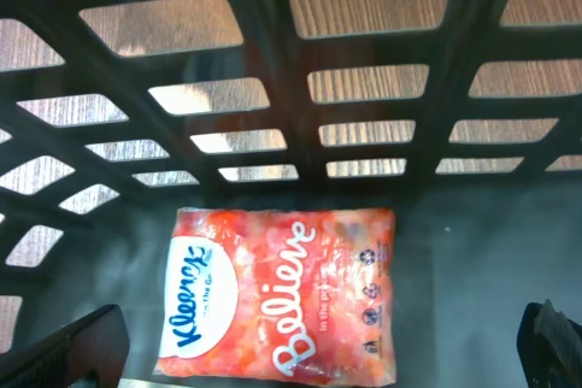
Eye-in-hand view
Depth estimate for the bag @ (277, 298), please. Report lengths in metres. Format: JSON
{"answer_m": 0.115}
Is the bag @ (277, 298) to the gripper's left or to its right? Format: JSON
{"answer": "left"}
